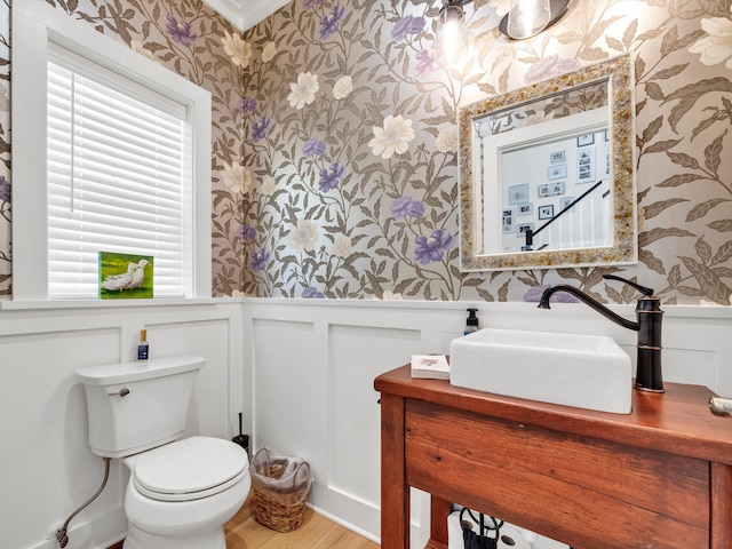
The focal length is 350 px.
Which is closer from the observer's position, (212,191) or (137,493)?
(137,493)

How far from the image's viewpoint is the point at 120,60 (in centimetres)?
150

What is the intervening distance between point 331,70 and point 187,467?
1777mm

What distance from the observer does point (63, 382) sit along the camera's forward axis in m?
1.33

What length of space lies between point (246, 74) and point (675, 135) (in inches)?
80.9

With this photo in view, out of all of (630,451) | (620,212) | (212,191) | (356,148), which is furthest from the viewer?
(212,191)

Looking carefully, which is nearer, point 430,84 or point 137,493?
point 137,493

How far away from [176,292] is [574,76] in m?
1.89

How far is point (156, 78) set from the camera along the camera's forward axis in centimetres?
163

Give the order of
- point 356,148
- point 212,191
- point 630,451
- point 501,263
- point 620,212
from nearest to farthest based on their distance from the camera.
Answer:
point 630,451 → point 620,212 → point 501,263 → point 356,148 → point 212,191

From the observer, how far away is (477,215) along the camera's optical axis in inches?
49.6

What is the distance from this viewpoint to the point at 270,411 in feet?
6.15

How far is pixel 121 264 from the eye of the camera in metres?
1.52

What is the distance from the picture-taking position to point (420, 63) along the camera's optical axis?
1391mm

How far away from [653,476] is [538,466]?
0.20 m

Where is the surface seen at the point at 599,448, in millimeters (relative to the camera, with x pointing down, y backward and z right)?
(347, -693, 465)

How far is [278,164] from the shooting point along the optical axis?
1869 mm

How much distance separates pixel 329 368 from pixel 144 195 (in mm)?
1210

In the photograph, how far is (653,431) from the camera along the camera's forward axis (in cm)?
63

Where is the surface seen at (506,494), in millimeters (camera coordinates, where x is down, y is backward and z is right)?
(492, -778, 313)

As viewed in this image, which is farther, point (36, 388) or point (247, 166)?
point (247, 166)

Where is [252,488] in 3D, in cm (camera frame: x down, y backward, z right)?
(111, -180, -59)

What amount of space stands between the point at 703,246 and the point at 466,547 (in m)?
1.14
